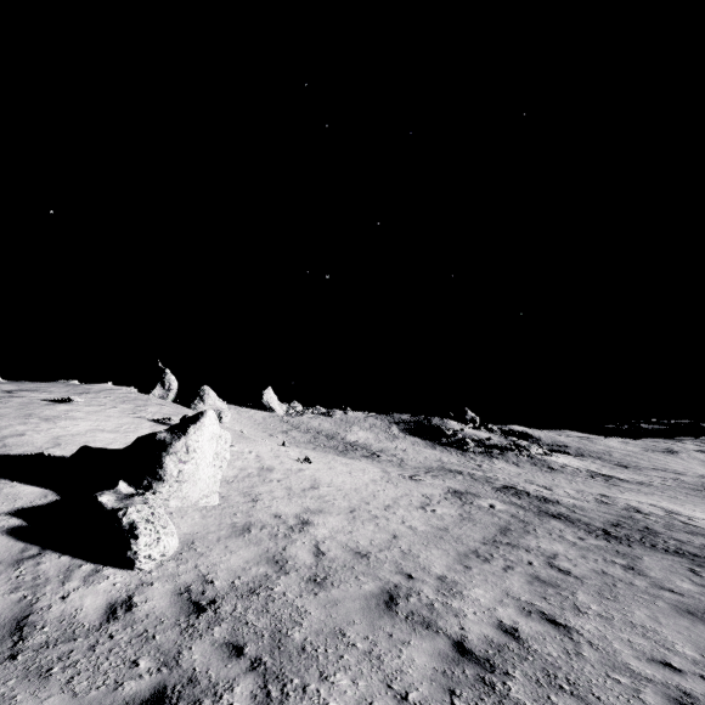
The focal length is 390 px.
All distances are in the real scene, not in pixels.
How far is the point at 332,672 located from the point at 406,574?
3793 mm

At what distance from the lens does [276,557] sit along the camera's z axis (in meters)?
8.08

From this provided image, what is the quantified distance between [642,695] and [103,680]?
6.10 metres

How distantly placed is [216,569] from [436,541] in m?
6.11

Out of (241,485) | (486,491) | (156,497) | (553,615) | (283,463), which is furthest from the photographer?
(486,491)

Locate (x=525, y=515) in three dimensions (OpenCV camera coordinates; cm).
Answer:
(682, 652, 1533)

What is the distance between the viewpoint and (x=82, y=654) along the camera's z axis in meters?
4.44

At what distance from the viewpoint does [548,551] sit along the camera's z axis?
427 inches

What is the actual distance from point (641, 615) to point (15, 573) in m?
10.4

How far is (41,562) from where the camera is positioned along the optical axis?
6.06 metres

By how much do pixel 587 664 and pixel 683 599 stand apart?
4.66 m

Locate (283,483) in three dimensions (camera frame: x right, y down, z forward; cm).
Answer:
(-252, 488, 1424)

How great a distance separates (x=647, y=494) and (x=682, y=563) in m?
19.8

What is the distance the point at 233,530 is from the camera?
29.7 ft

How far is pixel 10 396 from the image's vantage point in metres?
15.0

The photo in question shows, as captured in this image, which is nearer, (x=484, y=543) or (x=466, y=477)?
(x=484, y=543)

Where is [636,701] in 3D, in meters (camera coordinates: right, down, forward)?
(3.26, 4.04, 4.47)

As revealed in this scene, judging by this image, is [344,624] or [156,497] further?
[156,497]

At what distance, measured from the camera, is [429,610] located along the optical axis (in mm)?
6424

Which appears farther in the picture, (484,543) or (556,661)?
(484,543)

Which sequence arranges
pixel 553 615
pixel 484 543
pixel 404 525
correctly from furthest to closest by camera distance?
pixel 404 525, pixel 484 543, pixel 553 615

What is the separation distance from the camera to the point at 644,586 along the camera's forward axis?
861cm

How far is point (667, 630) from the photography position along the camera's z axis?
21.4ft
